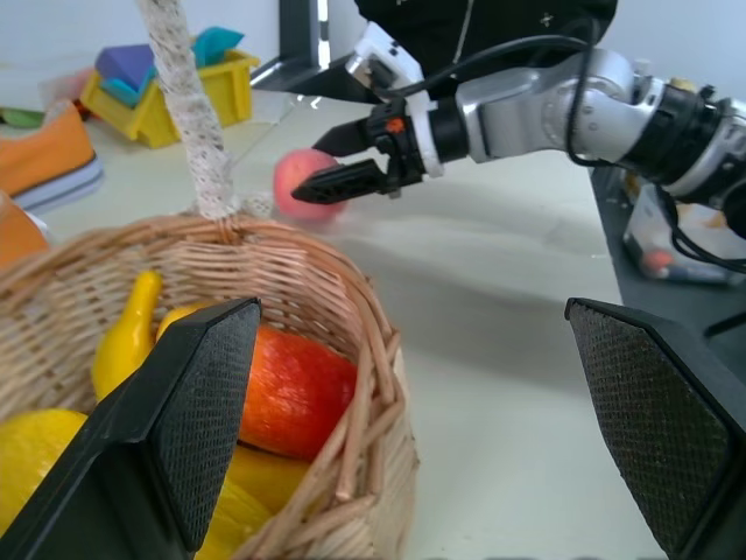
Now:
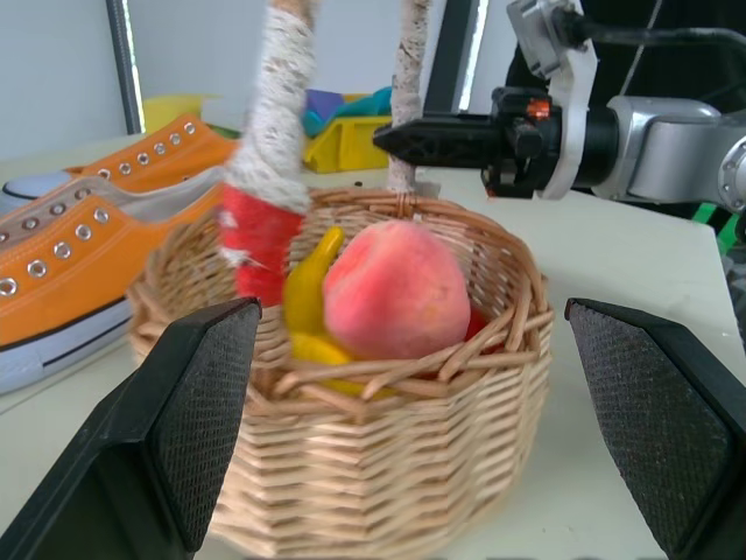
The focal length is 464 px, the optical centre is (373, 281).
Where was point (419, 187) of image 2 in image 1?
[240, 204]
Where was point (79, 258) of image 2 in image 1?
out of view
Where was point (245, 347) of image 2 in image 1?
on the gripper
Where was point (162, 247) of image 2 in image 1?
out of view
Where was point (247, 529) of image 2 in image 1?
out of view
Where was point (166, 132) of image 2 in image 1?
out of view
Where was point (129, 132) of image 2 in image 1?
out of view
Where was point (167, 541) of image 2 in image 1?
on the gripper
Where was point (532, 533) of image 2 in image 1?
out of view
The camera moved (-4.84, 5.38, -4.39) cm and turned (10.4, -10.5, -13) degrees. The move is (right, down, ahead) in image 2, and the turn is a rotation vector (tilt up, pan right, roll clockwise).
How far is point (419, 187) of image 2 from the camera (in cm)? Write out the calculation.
Match in image 1: (240, 204)
Lens distortion: small
Without the rotation = (240, 204) rotated by (-10.4, 10.5, 13) degrees = (340, 272)
Disparity in y = 272 - 187 = 85 px
Pixels from centre = 272 - 281 = -9 px
Depth = (focal length × move down - pixels from centre × move ahead) / disparity = (464 × 5.38 - (-9) × (-4.39)) / 85 = (2496.32 - 39.51) / 85 = 2456.81 / 85 = 28.9 cm
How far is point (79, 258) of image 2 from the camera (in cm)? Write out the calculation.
Match in image 1: out of view, so can't triangulate
Estimated depth ≈ 28.3 cm
